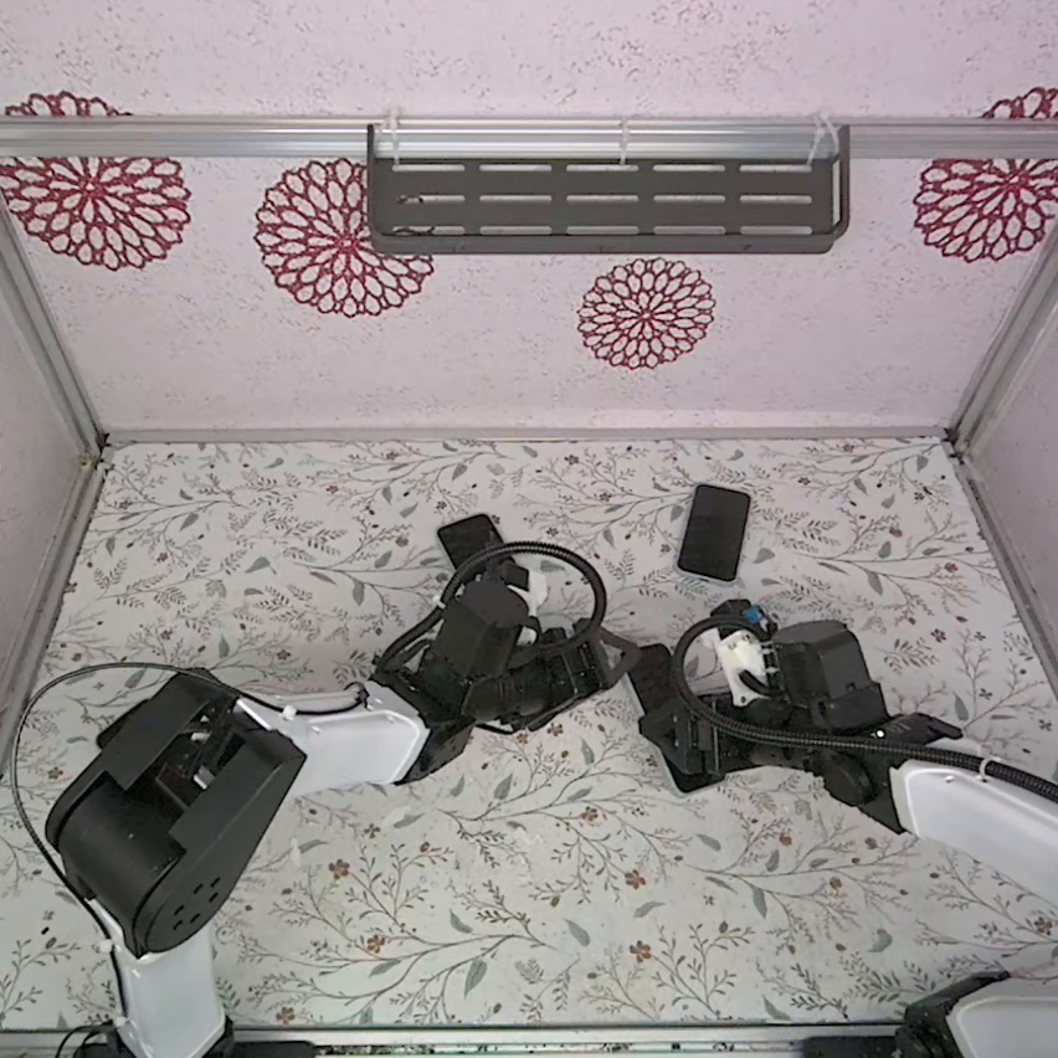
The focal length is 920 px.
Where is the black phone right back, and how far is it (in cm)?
(713, 542), 114.2 cm
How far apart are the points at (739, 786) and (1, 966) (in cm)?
70.7
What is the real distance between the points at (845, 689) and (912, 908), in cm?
30.3
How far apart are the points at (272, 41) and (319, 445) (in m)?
0.497
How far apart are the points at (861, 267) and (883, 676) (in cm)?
47.7
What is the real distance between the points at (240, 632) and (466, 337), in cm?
45.7
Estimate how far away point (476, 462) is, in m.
1.208
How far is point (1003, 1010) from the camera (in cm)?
60.8
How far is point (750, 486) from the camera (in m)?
1.193
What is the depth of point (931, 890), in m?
0.865
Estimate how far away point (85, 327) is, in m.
1.138
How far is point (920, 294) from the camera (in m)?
1.126
